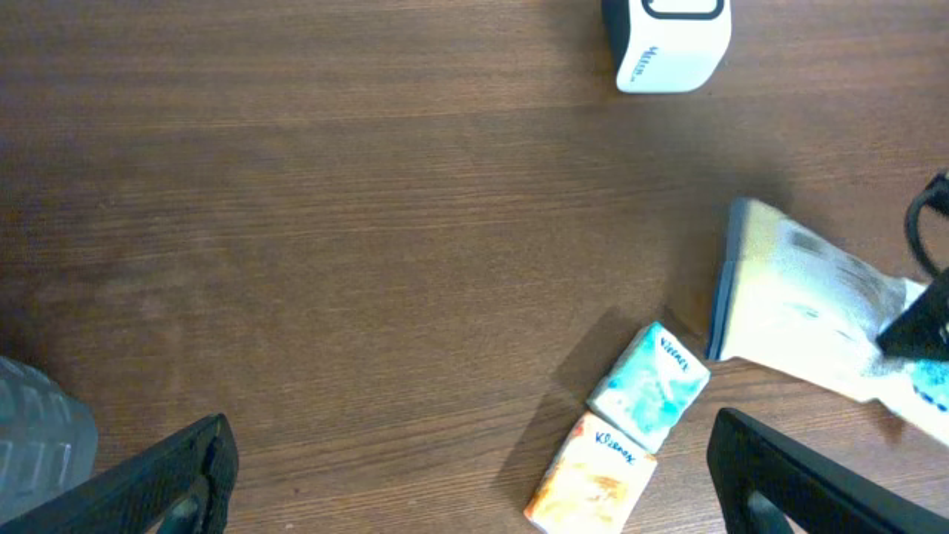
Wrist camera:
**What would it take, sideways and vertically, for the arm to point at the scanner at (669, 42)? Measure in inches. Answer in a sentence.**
I'd say 6.3 inches to the right and 2.6 inches up.

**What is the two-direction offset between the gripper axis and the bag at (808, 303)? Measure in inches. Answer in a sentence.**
To center the bag at (808, 303) on the tool axis, the gripper moves 9.5 inches to the right and 4.1 inches down.

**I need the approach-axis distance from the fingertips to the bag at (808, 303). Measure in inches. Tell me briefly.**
Something like 9.1 inches.

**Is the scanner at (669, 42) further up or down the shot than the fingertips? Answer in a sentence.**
In the shot, the scanner at (669, 42) appears further up.

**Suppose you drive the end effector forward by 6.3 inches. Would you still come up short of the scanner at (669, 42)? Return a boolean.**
true

